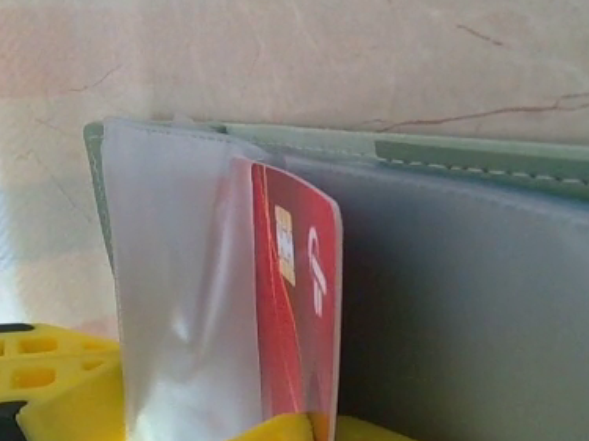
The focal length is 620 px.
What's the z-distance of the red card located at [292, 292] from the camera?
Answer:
About 9.6 cm.
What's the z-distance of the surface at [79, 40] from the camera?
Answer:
About 17.8 cm.
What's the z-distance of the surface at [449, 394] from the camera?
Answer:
About 8.4 cm.
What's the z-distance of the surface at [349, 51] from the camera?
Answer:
About 9.1 cm.
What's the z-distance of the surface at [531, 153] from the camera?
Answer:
About 7.0 cm.
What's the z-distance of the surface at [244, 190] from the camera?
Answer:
About 11.4 cm.
